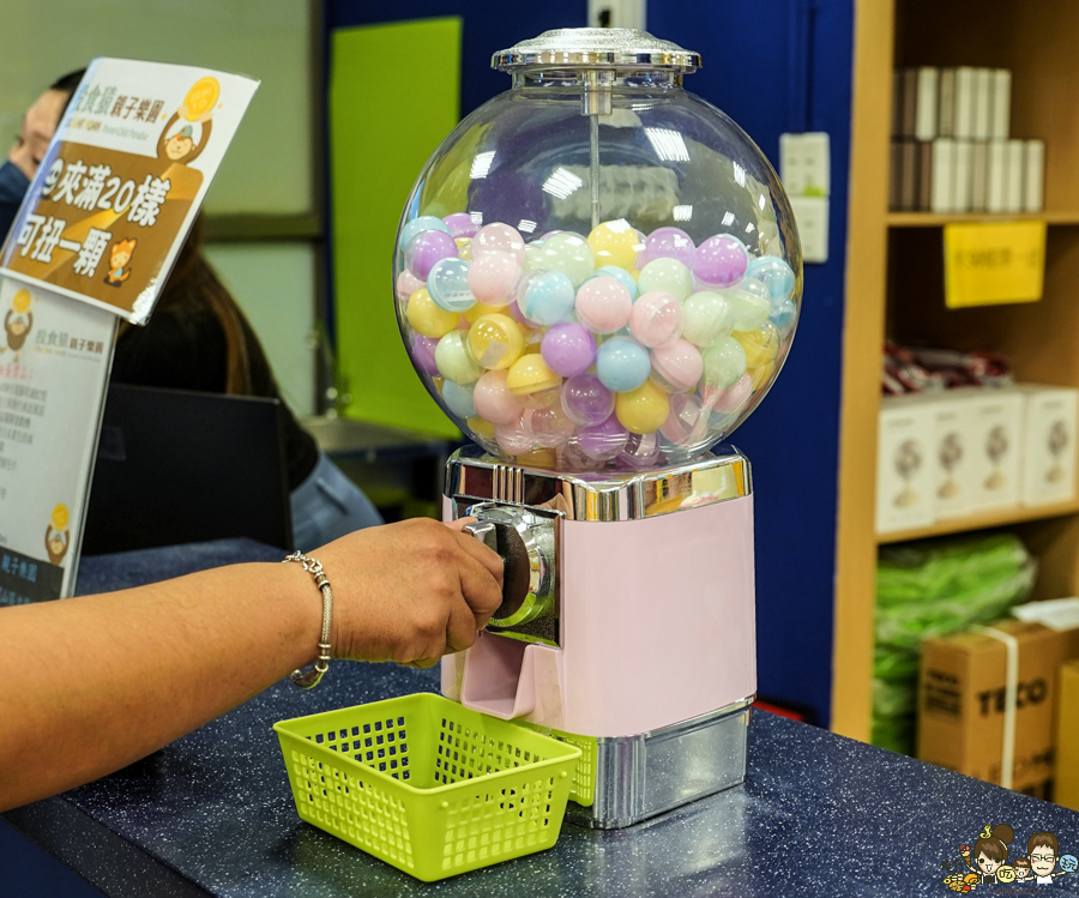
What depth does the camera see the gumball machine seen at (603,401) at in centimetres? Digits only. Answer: 110
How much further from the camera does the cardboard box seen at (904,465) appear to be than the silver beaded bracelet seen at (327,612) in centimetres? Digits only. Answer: 129
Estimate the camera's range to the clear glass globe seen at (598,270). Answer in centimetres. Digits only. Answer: 109
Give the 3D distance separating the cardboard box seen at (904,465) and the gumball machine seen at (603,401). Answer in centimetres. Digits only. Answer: 131
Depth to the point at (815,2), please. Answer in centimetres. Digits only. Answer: 222
